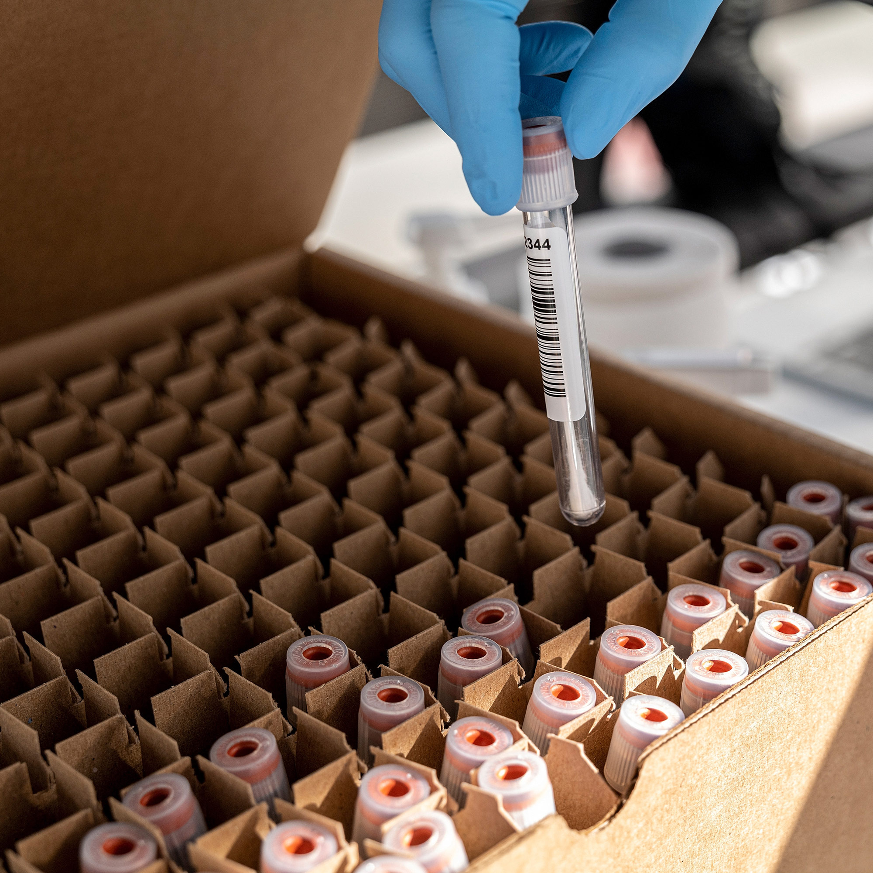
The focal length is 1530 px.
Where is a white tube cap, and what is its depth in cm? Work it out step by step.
Pixel: (546, 166)
Edge pixels: (545, 115), (546, 210)
Span in the image = √((546 − 545)² + (210 − 115)²) = 95 px
Physical span ≈ 2.4 cm
Distance = focal length × physical span ÷ span in the image = 1530 × 2.4 ÷ 95 = 38.7 cm
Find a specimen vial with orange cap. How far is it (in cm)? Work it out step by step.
Pixel: (559, 316)
Edge pixels: (539, 119), (583, 524)
Span in the image = √((583 − 539)² + (524 − 119)²) = 407 px
Physical span ≈ 10.8 cm
Distance = focal length × physical span ÷ span in the image = 1530 × 10.8 ÷ 407 = 40.6 cm
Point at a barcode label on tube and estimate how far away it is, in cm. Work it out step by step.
Pixel: (555, 322)
Edge pixels: (543, 228), (568, 420)
Span in the image = √((568 − 543)² + (420 − 228)²) = 194 px
Physical span ≈ 5.2 cm
Distance = focal length × physical span ÷ span in the image = 1530 × 5.2 ÷ 194 = 41.0 cm
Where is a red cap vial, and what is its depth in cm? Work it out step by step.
Pixel: (638, 736)
Edge pixels: (607, 783), (661, 698)
Span in the image = √((661 − 607)² + (783 − 698)²) = 101 px
Physical span ≈ 2.5 cm
Distance = focal length × physical span ÷ span in the image = 1530 × 2.5 ÷ 101 = 37.9 cm
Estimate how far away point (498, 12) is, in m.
0.390
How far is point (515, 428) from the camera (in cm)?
54.2
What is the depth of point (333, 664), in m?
0.409
